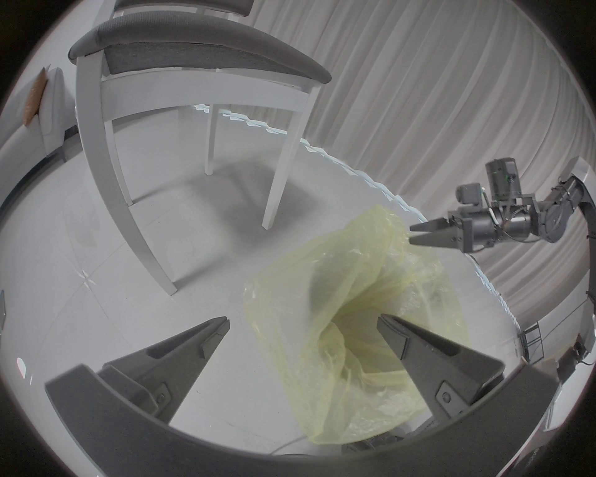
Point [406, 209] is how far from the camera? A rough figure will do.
1182mm
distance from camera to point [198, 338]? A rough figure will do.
62mm
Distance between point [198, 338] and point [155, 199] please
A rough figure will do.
610mm
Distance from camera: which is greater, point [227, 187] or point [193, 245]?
point [227, 187]
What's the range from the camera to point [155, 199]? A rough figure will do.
434mm
